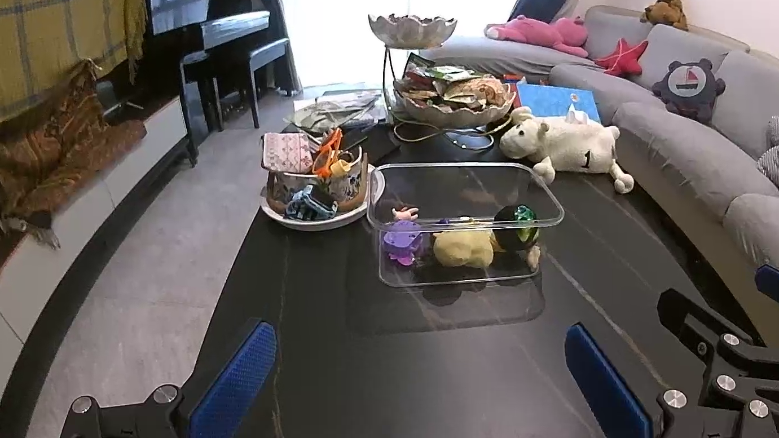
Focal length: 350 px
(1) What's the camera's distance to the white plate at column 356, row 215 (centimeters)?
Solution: Seen from the camera, the white plate at column 356, row 215 lies at a depth of 51.3 cm.
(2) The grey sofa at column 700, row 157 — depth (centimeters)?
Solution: Seen from the camera, the grey sofa at column 700, row 157 lies at a depth of 83.6 cm.
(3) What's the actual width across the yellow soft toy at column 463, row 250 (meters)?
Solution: Measured across, the yellow soft toy at column 463, row 250 comes to 0.043 m.
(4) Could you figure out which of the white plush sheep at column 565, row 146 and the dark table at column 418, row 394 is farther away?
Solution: Of the white plush sheep at column 565, row 146 and the dark table at column 418, row 394, the one with the larger depth is the white plush sheep.
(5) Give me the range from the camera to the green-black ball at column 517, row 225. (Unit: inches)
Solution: The camera is separated from the green-black ball at column 517, row 225 by 14.7 in.
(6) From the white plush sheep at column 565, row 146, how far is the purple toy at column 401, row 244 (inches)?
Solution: As the crow flies, the white plush sheep at column 565, row 146 to the purple toy at column 401, row 244 is 16.6 in.
